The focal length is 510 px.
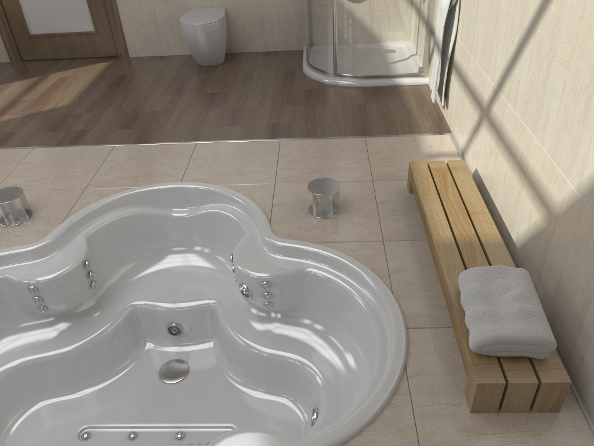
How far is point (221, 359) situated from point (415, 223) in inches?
45.1

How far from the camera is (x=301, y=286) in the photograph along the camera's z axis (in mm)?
2213

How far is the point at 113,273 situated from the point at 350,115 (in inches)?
67.5

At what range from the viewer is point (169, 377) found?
246cm

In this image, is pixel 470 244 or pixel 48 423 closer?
pixel 470 244

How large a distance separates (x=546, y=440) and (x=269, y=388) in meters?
1.24

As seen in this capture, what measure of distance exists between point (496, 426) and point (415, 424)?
231 mm

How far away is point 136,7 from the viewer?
426 cm

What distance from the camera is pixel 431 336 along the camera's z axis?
1.77m

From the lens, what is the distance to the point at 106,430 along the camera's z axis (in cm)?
227

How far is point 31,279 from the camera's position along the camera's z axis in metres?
2.20

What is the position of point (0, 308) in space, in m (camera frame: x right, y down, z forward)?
(-1.33, 0.38, 2.31)

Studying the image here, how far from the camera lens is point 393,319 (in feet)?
5.96

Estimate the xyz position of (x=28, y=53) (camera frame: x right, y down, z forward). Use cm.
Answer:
(-236, -149, 452)

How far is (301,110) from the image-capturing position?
338 cm

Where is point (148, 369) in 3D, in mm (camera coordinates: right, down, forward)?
(-728, 716, 2516)

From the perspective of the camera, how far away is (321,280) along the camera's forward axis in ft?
7.06

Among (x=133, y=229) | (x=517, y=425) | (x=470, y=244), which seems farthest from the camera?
(x=133, y=229)

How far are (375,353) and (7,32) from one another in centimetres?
429

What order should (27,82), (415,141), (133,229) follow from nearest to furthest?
(133,229) < (415,141) < (27,82)

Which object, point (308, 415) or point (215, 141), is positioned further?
point (215, 141)

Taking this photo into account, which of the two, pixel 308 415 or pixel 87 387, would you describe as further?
pixel 87 387

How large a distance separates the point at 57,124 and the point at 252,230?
1829 mm
